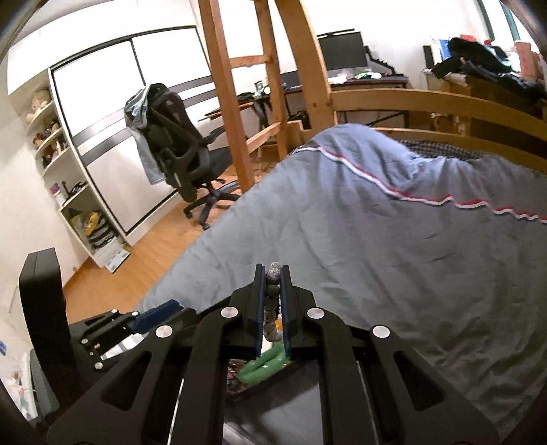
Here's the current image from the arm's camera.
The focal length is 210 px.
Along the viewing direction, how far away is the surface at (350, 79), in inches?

Around 46.7 in.

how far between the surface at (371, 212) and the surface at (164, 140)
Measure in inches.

Around 50.1 in.

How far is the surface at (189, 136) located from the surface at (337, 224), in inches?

Around 45.8 in.

